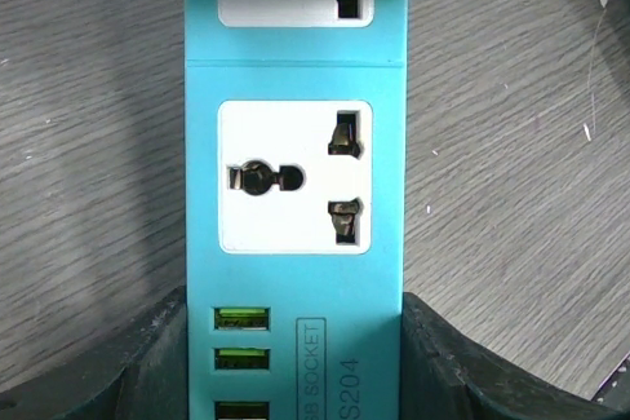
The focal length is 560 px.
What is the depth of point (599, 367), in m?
0.240
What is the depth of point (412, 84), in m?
0.216
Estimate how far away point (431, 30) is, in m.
0.226
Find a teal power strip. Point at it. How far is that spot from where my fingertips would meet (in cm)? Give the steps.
Where the fingertips would meet: at (291, 307), depth ≈ 14.9 cm
Teal power strip: at (294, 88), depth ≈ 12.0 cm
Forward = object depth - fingertip depth = 12.0 - 14.9 = -2.9 cm
Right of the fingertips ≈ 0.1 cm
Down from the fingertips ≈ -5.0 cm
Total distance = √(forward² + right² + down²) = √((-2.9)² + 0.1² + (-5.0)²) = 5.8 cm
